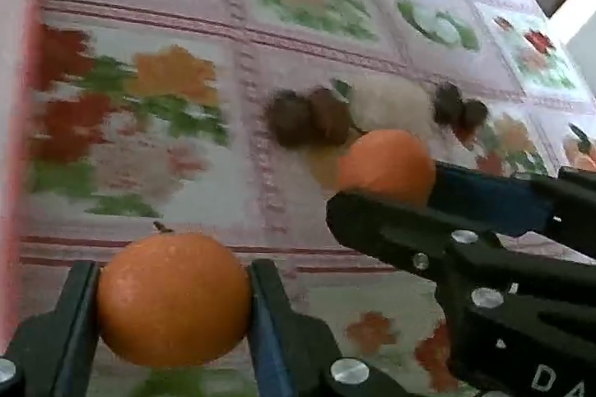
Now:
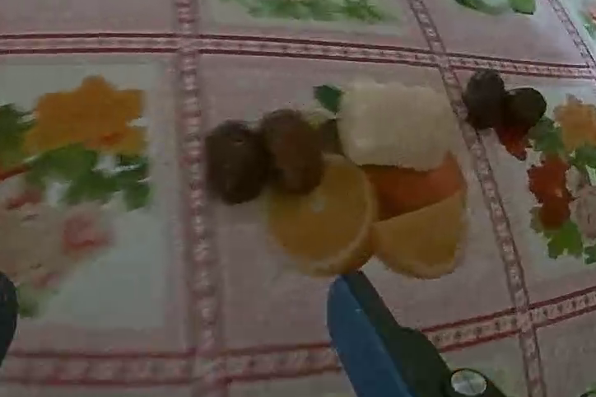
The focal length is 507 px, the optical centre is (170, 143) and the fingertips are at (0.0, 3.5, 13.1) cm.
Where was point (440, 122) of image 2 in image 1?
[422, 114]
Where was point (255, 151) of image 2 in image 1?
[307, 113]
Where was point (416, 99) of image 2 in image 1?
[408, 92]
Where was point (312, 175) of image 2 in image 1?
[341, 136]
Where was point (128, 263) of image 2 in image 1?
[219, 183]
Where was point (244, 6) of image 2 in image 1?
[276, 13]
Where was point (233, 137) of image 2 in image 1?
[290, 101]
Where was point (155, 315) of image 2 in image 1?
[242, 221]
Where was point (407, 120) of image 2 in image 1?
[404, 107]
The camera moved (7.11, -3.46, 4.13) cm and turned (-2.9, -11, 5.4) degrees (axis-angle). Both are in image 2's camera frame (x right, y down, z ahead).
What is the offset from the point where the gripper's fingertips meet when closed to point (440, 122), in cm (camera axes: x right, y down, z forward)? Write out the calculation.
Same point in image 1: (422, 114)
Lens distortion: too large to triangulate
Estimated depth: about 15.9 cm
Right of the camera: about 9.4 cm
Down from the camera: about -0.7 cm
From the fingertips = (right, down, depth) - fingertips = (9.4, -0.7, 15.9) - (0.0, 3.5, 13.1) = (9.4, -4.2, 2.8) cm
Between the fingers? no
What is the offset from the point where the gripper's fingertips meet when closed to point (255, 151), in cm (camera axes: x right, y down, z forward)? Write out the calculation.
Same point in image 1: (307, 113)
Lens distortion: small
Without the rotation = (307, 113) rotated by (2.9, 11, -5.4) degrees = (414, 65)
Disparity in x = 414 - 255 = 159 px
Pixels from centre = 414 - 170 = 244 px
Depth = (focal length * move right - pixels from centre * move ahead) / disparity = (507 * 7.11 - 244 * 4.13) / 159 = (3604.77 - 1007.72) / 159 = 2597.05 / 159 = 16.3 cm
Right of the camera = (x - centre x) * depth / focal length = (255 - 170) * 16.3 / 507 = 2.7 cm
Down from the camera = (y - centre y) * depth / focal length = (151 - 143) * 16.3 / 507 = 0.3 cm
From the fingertips = (right, down, depth) - fingertips = (2.7, 0.3, 16.3) - (0.0, 3.5, 13.1) = (2.7, -3.2, 3.2) cm
Between the fingers? no
